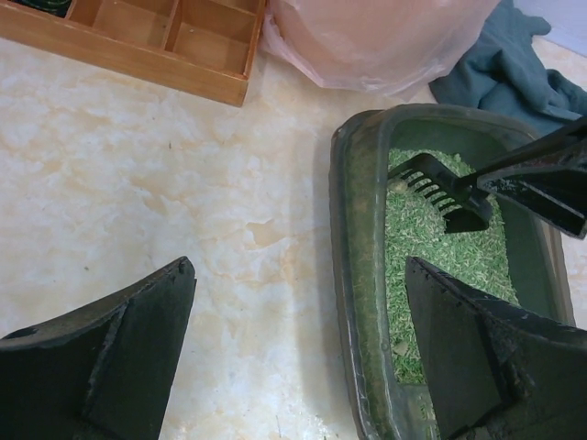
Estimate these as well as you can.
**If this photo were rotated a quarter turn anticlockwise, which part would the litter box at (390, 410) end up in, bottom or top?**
top

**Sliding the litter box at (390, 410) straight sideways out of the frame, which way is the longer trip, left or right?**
left

